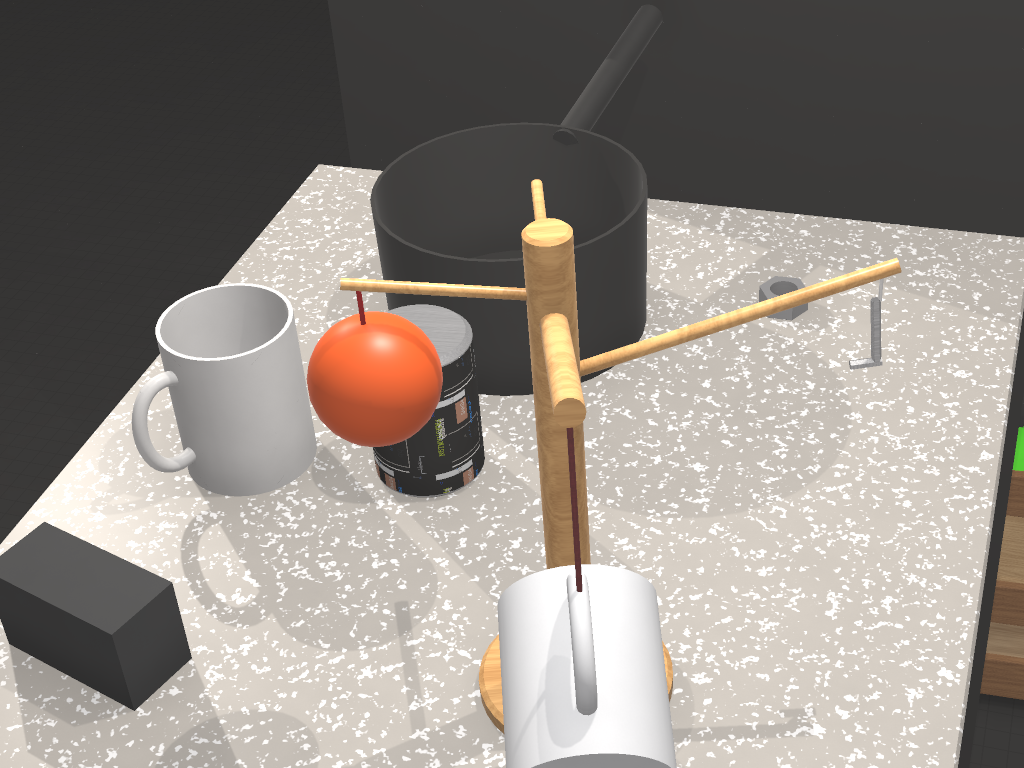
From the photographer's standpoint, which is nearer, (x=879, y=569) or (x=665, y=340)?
(x=665, y=340)

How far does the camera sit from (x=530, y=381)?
1164mm

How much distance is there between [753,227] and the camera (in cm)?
133.4

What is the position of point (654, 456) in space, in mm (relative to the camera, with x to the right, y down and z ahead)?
(96, 49, 1106)

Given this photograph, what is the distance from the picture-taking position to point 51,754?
928 mm

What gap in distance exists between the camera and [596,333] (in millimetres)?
1161

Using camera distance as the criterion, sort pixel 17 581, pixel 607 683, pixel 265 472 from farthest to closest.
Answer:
pixel 265 472 → pixel 17 581 → pixel 607 683

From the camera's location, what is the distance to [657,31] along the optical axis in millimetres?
1386

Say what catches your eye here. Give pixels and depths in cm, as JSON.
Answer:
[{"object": "hex key", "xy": [875, 339], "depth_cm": 80.8}]

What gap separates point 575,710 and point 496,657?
7.52 inches

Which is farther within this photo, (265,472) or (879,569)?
(265,472)

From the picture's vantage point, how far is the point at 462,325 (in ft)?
3.452

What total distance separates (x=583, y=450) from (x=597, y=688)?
129mm

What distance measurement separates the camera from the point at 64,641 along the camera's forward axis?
3.132ft

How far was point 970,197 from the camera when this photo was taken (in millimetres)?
1384

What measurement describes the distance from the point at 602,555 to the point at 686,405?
0.164 m

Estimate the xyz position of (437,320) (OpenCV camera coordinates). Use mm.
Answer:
(-48, -41, 1059)

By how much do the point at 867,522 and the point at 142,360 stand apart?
2.006m
